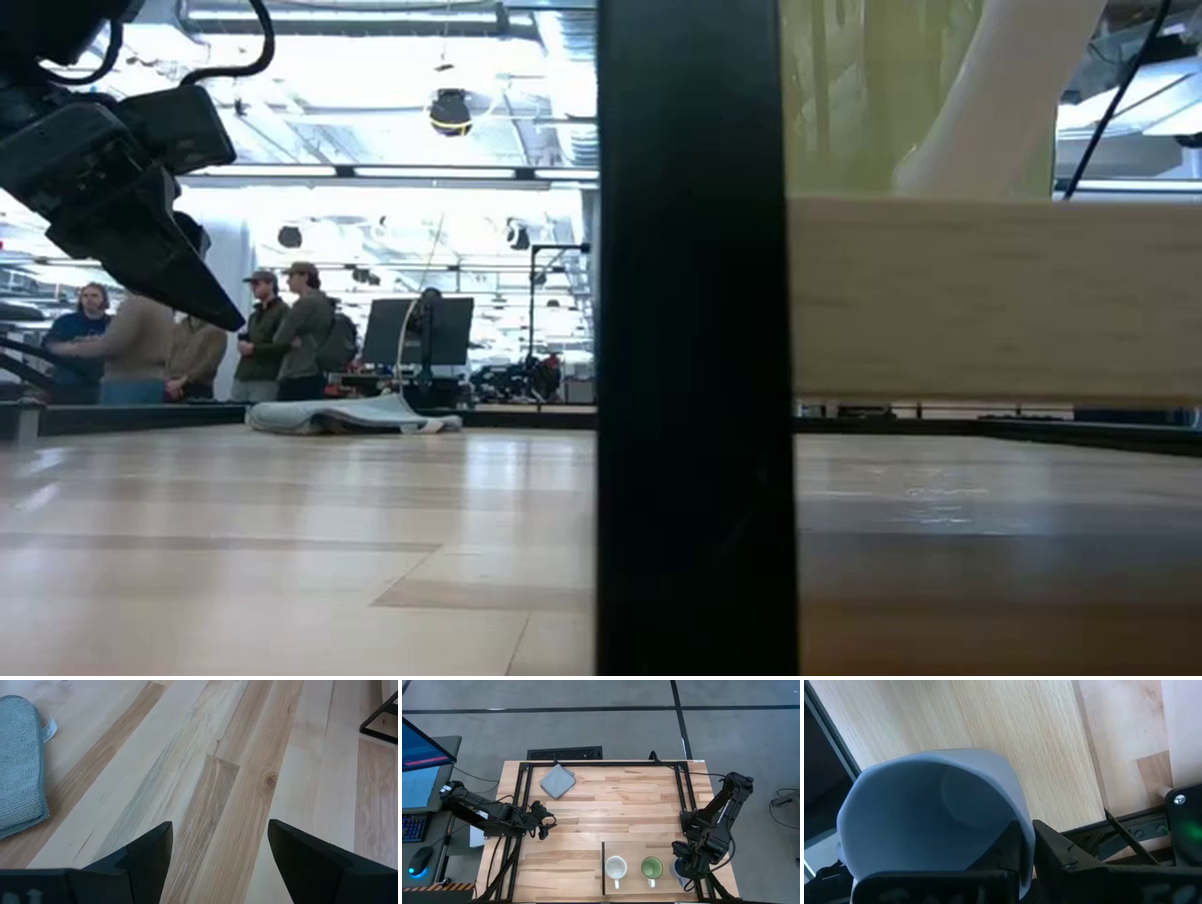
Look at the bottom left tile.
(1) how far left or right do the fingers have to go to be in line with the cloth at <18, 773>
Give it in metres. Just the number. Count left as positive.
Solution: 0.18
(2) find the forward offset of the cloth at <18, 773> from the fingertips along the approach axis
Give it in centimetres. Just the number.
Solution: 8
